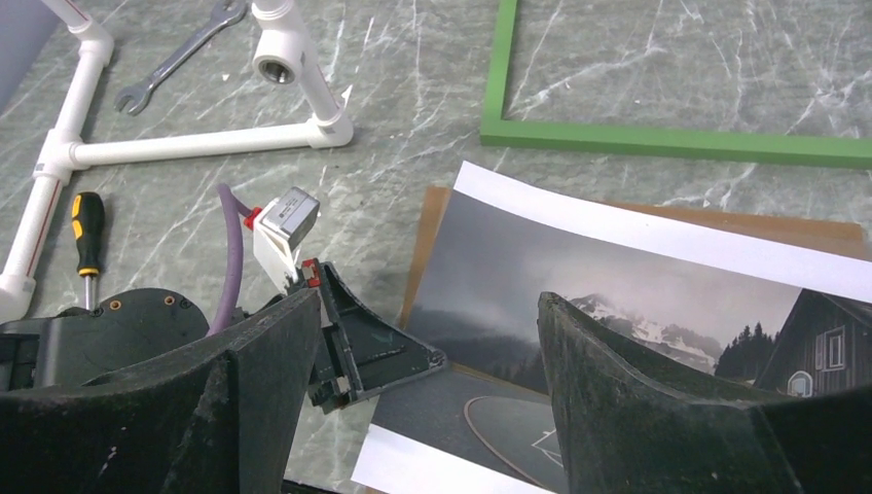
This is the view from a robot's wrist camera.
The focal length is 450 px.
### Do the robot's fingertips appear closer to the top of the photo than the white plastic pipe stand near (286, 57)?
no

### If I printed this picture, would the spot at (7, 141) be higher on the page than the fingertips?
yes

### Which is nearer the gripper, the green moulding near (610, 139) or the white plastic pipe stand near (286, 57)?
white plastic pipe stand

